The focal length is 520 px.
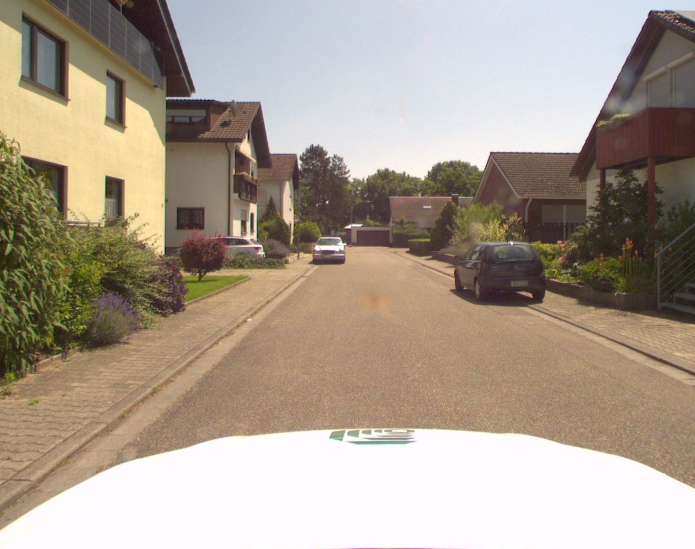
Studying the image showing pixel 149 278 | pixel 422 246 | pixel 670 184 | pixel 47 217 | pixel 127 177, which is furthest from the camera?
pixel 422 246

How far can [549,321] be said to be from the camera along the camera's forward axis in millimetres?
9306

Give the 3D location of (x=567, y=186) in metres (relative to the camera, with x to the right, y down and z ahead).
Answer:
(11.37, -4.51, 26.40)

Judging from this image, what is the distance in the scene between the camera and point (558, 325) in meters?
8.95

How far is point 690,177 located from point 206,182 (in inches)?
877

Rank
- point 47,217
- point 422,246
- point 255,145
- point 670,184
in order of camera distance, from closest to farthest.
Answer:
1. point 47,217
2. point 670,184
3. point 255,145
4. point 422,246

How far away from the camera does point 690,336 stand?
774 centimetres

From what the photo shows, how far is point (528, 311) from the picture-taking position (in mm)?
10581

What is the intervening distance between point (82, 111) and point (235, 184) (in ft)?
51.1

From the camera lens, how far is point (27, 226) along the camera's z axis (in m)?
5.54

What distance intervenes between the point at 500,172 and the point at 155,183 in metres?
20.3

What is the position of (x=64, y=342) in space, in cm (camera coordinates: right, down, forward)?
(-354, 82, 681)

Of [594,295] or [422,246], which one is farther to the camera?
[422,246]

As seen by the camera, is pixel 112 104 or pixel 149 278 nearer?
pixel 149 278

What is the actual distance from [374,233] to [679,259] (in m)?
60.0

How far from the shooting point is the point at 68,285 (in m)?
6.01

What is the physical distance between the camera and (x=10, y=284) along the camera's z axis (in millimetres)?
5215

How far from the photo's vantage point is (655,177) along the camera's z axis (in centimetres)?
1418

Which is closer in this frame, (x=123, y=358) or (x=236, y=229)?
(x=123, y=358)

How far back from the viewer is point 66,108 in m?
11.7

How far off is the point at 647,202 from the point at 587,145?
5.33m

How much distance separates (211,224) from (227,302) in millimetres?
17486

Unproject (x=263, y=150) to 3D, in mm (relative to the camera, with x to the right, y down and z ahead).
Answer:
(-5760, -8519, 35746)
